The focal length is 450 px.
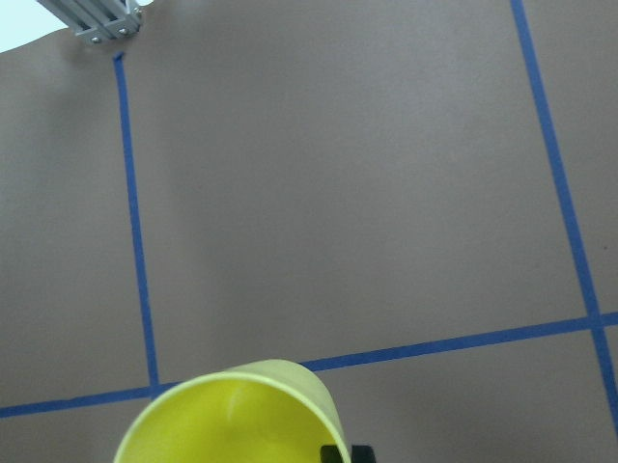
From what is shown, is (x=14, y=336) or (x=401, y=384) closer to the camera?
(x=401, y=384)

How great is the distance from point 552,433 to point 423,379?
10.8 centimetres

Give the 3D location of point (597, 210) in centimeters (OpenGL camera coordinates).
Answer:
(24.2, 1.6, -37.4)

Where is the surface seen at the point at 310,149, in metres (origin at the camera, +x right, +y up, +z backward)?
(0.001, 0.078, -0.430)

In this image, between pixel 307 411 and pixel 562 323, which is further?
pixel 562 323

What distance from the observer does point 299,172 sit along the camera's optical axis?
0.429 meters

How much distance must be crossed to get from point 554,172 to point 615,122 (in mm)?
66

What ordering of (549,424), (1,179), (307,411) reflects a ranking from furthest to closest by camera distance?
(1,179) > (549,424) > (307,411)

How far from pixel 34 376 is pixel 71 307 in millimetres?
80

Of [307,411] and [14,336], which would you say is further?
[14,336]

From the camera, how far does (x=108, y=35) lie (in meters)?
0.480

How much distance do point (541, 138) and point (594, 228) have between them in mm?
88

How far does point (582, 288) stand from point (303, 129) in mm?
282

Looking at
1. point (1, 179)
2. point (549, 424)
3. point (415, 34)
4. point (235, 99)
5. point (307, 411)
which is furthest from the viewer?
point (1, 179)

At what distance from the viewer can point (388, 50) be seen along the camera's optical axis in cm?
42.8

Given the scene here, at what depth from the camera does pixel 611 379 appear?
1.166 ft

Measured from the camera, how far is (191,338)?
0.427 meters

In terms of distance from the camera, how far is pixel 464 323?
0.382 metres

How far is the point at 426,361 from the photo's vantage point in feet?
1.261

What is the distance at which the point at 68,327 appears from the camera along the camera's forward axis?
454 millimetres

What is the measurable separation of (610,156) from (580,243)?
7.9 centimetres

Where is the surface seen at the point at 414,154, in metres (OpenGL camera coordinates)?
(0.097, 0.069, -0.410)

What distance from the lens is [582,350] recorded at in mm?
362
